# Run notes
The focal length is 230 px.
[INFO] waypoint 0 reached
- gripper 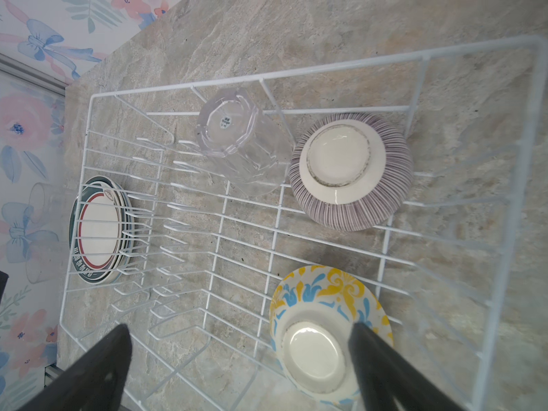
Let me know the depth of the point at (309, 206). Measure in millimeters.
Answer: 228 mm
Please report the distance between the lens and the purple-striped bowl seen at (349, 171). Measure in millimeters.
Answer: 192 mm
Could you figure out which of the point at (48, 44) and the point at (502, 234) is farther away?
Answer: The point at (48, 44)
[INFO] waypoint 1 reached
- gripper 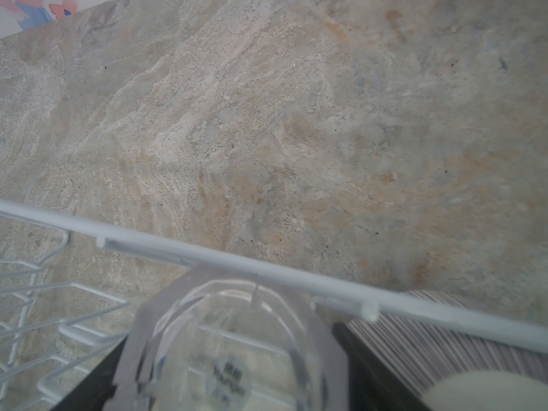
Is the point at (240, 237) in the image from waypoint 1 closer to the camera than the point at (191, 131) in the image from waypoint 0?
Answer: Yes
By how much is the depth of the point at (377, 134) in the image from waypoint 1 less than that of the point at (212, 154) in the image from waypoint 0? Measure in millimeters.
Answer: 30 mm
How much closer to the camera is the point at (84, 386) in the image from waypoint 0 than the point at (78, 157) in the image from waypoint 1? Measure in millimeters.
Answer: 146 mm
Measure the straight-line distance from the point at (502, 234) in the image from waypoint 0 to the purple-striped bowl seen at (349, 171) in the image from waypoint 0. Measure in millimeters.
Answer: 146 mm
